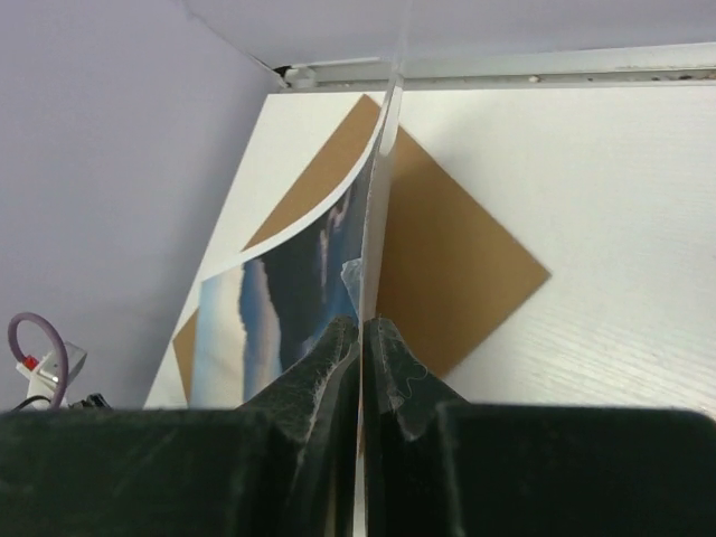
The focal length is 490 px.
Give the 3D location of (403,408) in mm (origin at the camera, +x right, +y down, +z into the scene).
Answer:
(7, 22, 77)

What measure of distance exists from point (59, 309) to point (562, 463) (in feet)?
2.26

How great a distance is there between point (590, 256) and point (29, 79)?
0.59 meters

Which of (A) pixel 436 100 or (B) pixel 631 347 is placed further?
(A) pixel 436 100

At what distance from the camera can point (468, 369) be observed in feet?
1.19

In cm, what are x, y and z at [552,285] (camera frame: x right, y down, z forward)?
(13.7, 1.2, 33.8)

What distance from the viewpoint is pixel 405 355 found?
0.11 m

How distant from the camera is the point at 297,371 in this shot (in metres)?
0.10

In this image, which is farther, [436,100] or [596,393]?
[436,100]

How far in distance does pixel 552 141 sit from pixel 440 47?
0.555 feet

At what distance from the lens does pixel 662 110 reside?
32.1cm

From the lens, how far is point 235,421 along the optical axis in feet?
0.12

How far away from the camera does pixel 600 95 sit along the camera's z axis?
0.35 m

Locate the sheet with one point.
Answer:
(448,270)

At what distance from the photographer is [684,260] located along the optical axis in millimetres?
288

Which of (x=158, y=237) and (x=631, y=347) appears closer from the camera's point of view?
(x=631, y=347)

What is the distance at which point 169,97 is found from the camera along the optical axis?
2.069ft

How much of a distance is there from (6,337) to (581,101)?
0.65m

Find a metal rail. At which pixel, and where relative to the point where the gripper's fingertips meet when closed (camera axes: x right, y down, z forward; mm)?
[615, 73], offset (193, -165, 208)
